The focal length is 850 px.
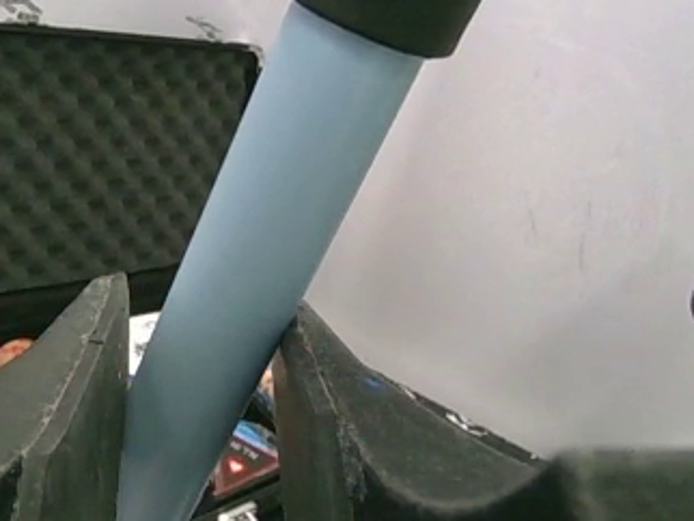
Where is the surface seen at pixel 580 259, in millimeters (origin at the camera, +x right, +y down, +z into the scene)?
(195, -2, 754)

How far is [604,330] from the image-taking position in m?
0.776

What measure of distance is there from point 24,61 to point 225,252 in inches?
19.98

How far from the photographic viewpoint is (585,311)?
77.3 cm

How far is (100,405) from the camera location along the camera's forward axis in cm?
8.8

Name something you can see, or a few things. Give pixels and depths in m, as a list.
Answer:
- steep music stand pole (261, 224): 0.118 m

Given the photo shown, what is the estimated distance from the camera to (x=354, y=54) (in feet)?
0.355

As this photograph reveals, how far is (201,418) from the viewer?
0.129m

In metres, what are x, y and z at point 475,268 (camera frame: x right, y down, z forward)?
(0.111, 0.006, 0.777)

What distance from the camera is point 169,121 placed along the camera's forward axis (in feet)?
2.267

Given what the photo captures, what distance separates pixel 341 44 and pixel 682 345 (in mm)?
724

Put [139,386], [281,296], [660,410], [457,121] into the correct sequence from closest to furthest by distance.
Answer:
[139,386]
[281,296]
[457,121]
[660,410]

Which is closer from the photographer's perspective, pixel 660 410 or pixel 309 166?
pixel 309 166

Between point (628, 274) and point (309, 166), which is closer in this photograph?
point (309, 166)

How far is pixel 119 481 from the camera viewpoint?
6.7 centimetres

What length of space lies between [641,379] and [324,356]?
731mm

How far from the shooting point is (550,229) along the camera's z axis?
75.0 cm

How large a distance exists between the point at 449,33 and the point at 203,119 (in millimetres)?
632
